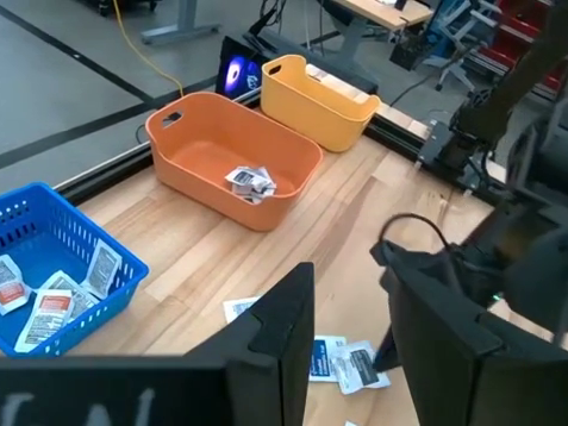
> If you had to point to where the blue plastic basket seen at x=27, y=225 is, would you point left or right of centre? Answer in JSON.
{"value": "left"}
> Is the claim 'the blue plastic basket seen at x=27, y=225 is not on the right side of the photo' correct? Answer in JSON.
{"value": "yes"}
